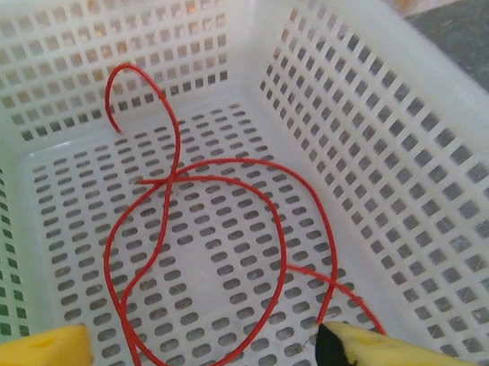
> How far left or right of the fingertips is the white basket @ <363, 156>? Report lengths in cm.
right: 9
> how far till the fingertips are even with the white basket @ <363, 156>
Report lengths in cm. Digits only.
13
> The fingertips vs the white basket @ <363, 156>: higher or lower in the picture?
lower
